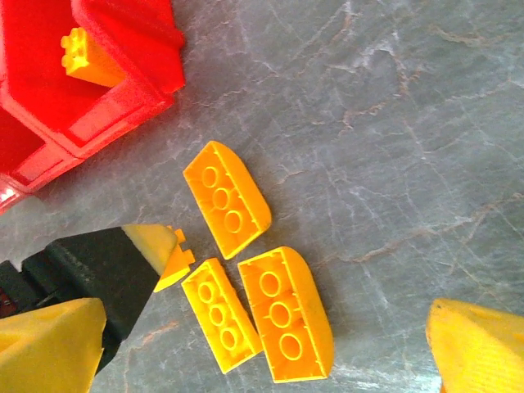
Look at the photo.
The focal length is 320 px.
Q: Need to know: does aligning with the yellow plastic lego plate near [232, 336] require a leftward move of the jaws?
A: Yes
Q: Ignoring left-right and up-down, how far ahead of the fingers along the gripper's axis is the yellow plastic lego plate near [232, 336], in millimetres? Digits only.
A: 73
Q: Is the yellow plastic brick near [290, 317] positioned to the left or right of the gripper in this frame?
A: right
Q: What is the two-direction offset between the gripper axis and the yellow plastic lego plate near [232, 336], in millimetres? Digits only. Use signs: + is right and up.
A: -21, -96
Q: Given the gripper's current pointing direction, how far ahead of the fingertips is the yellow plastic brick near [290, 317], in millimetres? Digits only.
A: 48
